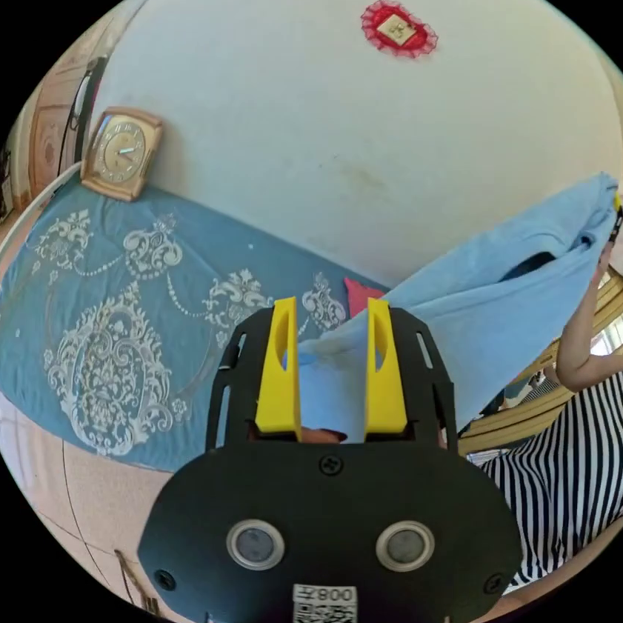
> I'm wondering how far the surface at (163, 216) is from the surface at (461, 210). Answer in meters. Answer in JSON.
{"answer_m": 1.365}
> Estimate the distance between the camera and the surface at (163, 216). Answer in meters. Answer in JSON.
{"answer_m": 0.622}
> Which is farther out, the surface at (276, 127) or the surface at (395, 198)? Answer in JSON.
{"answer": "surface at (395, 198)"}
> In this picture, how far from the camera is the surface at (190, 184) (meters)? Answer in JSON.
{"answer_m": 0.668}
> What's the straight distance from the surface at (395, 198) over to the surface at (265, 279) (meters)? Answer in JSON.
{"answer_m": 0.666}
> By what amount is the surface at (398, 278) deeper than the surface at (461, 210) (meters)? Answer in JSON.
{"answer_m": 0.454}
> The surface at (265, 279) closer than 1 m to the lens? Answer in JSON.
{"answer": true}
